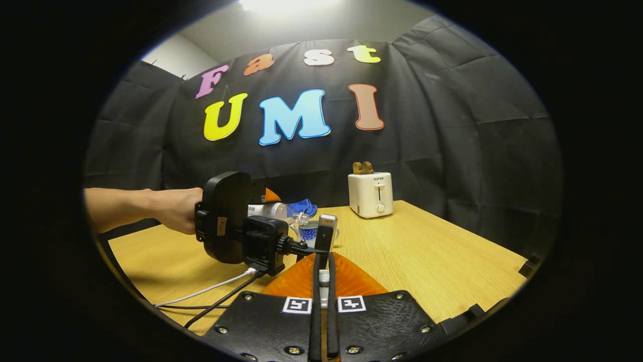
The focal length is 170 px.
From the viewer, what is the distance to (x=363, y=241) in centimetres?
35.0

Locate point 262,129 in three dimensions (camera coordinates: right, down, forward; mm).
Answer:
(-302, -318, 733)

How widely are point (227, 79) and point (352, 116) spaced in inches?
36.67

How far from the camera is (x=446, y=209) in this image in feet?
1.858

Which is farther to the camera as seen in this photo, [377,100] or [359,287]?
[377,100]

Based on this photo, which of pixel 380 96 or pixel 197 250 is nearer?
pixel 197 250

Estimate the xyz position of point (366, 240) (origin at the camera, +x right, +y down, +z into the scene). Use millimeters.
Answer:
(107, 148, 352)

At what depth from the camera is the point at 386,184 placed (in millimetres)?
503

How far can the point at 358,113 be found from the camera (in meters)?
0.724

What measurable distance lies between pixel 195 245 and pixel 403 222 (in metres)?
0.620

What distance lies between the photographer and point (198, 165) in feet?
2.442

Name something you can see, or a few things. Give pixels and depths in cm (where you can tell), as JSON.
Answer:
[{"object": "white toaster", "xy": [370, 193], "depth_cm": 50.8}, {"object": "teapot lid", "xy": [328, 220]}, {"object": "wooden table", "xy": [432, 261], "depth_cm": 19.9}, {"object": "bottle", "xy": [273, 210]}, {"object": "blue coaster", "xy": [303, 206], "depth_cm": 70.6}]

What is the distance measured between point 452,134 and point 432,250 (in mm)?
603

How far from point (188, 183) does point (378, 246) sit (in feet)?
3.503

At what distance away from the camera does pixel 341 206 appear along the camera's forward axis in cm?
75.7

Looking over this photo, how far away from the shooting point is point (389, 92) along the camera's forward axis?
708 mm

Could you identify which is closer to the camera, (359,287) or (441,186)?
(359,287)

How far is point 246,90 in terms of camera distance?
0.734 meters
